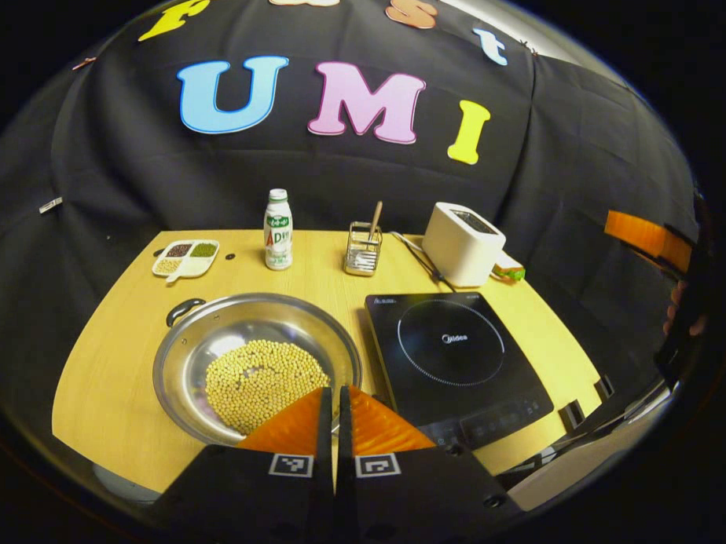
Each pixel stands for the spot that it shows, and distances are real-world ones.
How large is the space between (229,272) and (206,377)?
32.1cm

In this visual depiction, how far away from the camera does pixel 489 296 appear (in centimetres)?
61.2

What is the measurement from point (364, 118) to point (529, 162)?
2.375 feet

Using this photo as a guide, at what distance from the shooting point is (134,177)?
47.8cm

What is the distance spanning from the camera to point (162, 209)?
58.8 cm

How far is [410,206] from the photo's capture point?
85.2cm

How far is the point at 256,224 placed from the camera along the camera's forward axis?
2.436 ft

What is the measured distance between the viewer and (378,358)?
39.6cm

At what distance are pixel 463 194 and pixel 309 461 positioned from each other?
1.004 meters

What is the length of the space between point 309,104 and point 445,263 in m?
0.629

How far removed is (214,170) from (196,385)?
66.6 centimetres

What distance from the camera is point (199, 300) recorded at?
35.4cm

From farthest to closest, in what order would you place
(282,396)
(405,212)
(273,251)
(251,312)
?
(405,212), (273,251), (251,312), (282,396)

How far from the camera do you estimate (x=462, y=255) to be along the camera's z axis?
552mm

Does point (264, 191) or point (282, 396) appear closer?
point (282, 396)

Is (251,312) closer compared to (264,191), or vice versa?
(251,312)

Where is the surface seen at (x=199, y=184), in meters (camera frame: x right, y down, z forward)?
(-0.486, -0.308, 0.604)

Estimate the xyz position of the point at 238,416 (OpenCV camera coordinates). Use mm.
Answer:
(-154, 215, 245)

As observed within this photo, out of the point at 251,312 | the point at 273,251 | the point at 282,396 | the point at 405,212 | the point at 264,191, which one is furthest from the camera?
the point at 405,212

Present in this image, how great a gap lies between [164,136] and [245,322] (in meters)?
0.682

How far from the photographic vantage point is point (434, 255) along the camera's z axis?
2.191ft

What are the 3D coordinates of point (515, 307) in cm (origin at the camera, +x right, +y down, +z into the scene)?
(42.9, 10.8, 60.1)

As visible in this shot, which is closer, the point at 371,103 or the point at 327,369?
the point at 327,369
